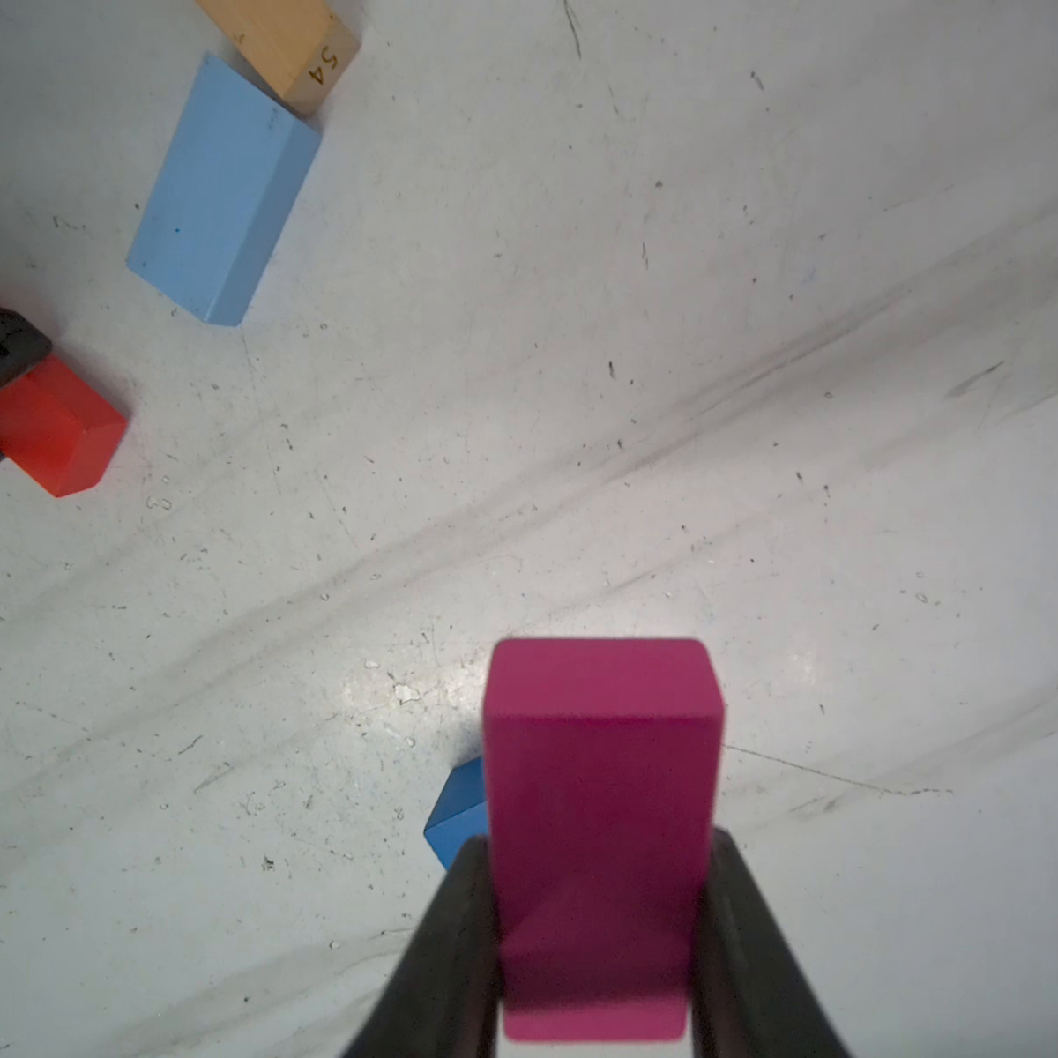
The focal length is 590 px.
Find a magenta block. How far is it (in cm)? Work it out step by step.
Pixel: (604, 714)
Edges: (490, 840), (710, 840)
Span in the image = 710 - 490 = 220 px
Real span ~ 2.7 cm
Distance from the camera = focal length * real span / span in the image = 590 * 2.7 / 220 = 7.2 cm
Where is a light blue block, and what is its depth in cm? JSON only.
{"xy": [240, 156], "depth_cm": 17.8}
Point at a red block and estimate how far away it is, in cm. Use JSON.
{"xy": [51, 424], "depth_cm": 19.1}
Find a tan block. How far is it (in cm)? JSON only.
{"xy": [298, 46], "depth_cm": 17.3}
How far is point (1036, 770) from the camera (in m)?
0.223
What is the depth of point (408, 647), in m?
0.219
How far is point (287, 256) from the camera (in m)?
0.198
